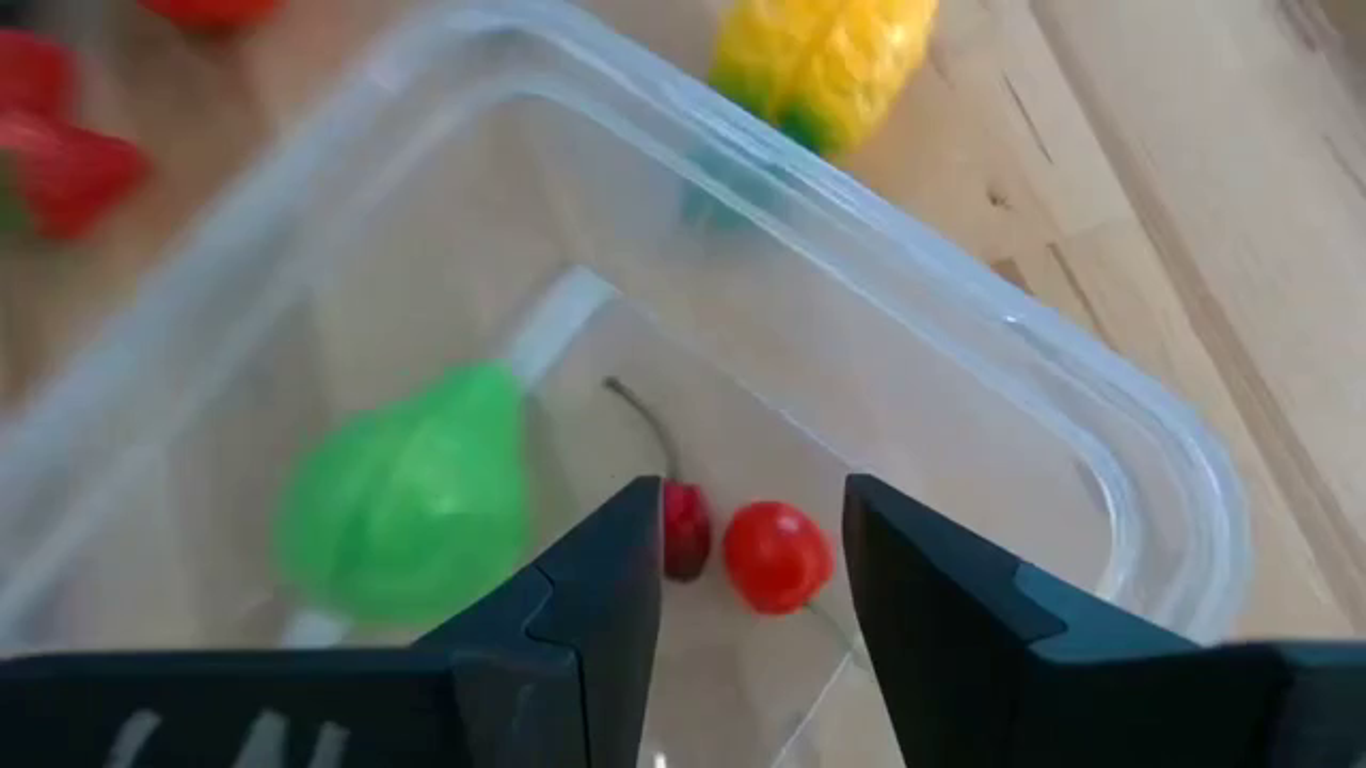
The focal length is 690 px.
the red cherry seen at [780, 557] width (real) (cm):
2.5
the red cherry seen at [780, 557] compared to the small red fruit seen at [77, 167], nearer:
red cherry
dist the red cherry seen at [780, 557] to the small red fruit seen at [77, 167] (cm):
21.0
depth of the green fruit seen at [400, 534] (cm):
13.9
